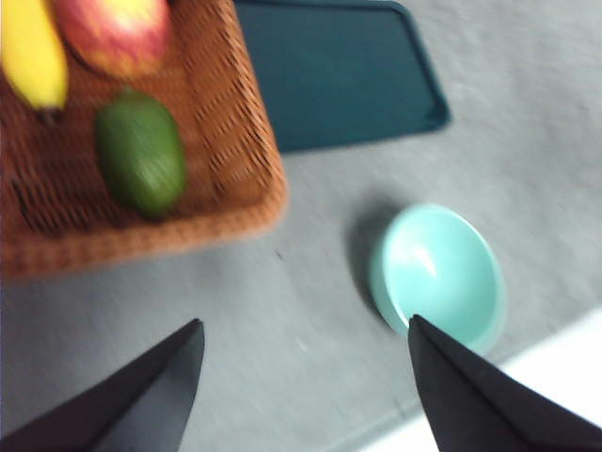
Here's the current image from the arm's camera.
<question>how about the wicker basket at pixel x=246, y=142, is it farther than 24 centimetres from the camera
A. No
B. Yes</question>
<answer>B.</answer>
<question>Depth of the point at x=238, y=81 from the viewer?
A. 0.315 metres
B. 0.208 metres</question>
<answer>A.</answer>
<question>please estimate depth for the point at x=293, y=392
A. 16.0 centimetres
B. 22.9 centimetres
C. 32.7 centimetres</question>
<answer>C.</answer>
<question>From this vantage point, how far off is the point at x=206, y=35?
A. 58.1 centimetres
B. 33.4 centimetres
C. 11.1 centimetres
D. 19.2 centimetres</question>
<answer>B.</answer>
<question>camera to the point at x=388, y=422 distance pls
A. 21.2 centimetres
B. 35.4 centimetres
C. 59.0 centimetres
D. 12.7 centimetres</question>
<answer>B.</answer>
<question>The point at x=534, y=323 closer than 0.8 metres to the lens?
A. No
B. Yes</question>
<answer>B.</answer>
